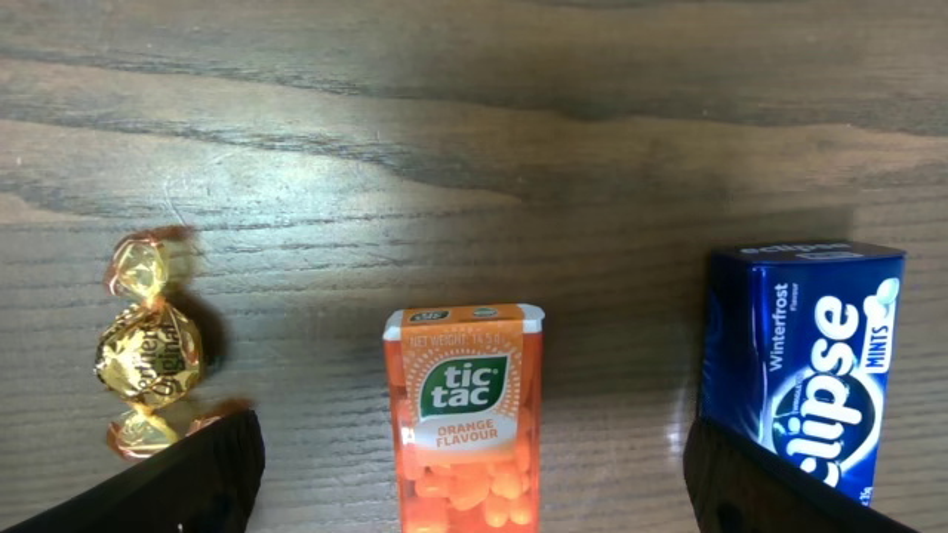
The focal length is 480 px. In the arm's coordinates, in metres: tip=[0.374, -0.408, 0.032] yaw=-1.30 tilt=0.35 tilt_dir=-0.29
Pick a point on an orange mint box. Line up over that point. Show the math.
Orange mint box: at (465, 428)
Going straight down, the gripper lands at: (455, 405)
Offset right in the picture ≈ 0.003 m
Offset up in the picture ≈ -0.006 m
Picture right, in the arm's axes = (cos(yaw), sin(yaw)) = (cos(-1.30), sin(-1.30)) = (0.267, -0.964)
Picture up, in the arm's axes = (-sin(yaw), cos(yaw)) = (0.964, 0.267)
Move = offset right * picture right + offset up * picture up = 0.003 * (0.267, -0.964) + (-0.006) * (0.964, 0.267) = (-0.005, -0.004) m
Target = tip + move = (0.374, -0.408) + (-0.005, -0.004) = (0.369, -0.412) m
Length of the move = sqrt((-0.005)^2 + (-0.004)^2) = 0.006 m
Already lined up (within 0.02 m)? 0.006 < 0.02, so yes
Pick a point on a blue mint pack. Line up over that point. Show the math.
Blue mint pack: at (809, 363)
Going straight down, the gripper lands at: (455, 405)
Offset right in the picture ≈ 0.084 m
Offset up in the picture ≈ 0.010 m
Picture right, in the arm's axes = (cos(yaw), sin(yaw)) = (cos(-1.30), sin(-1.30)) = (0.267, -0.964)
Picture up, in the arm's axes = (-sin(yaw), cos(yaw)) = (0.964, 0.267)
Move = offset right * picture right + offset up * picture up = 0.084 * (0.267, -0.964) + 0.010 * (0.964, 0.267) = (0.032, -0.078) m
Target = tip + move = (0.374, -0.408) + (0.032, -0.078) = (0.406, -0.486) m
Length of the move = sqrt(0.032^2 + (-0.078)^2) = 0.084 m
Already lined up (within 0.02 m)? 0.084 >= 0.02, so no
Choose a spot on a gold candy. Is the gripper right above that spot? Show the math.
Gold candy: at (148, 356)
Going straight down, the gripper lands at: (455, 405)
Offset right in the picture ≈ -0.073 m
Offset up in the picture ≈ 0.012 m
Picture right, in the arm's axes = (cos(yaw), sin(yaw)) = (cos(-1.30), sin(-1.30)) = (0.267, -0.964)
Picture up, in the arm's axes = (-sin(yaw), cos(yaw)) = (0.964, 0.267)
Move = offset right * picture right + offset up * picture up = -0.073 * (0.267, -0.964) + 0.012 * (0.964, 0.267) = (-0.008, 0.074) m
Target = tip + move = (0.374, -0.408) + (-0.008, 0.074) = (0.366, -0.334) m
Length of the move = sqrt((-0.008)^2 + 0.074^2) = 0.074 m
Lined up (within 0.02 m)? 0.074 >= 0.02, so no
